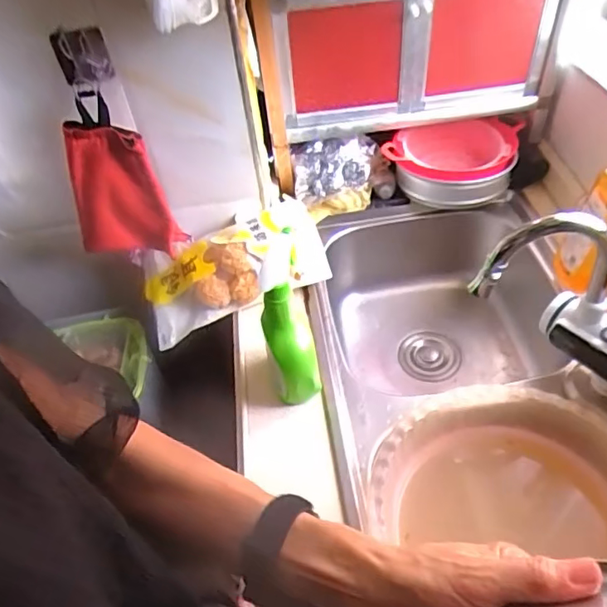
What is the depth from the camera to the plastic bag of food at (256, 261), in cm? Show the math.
Edges: (148, 301), (318, 230)
Actual size across the line of sight ~ 29.9 cm
Size in pixels = sqrt((318 - 148)**2 + (301 - 230)**2) = 184 px
Focal length ~ 540 px
Depth = focal length * actual size / size in pixels = 540 * 29.9 / 184 = 87.8 cm
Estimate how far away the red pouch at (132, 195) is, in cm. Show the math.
Edges: (117, 127), (117, 252)
Actual size across the line of sight ~ 19.0 cm
Size in pixels = 252 - 127 = 125 px
Depth = focal length * actual size / size in pixels = 540 * 19.0 / 125 = 82.1 cm
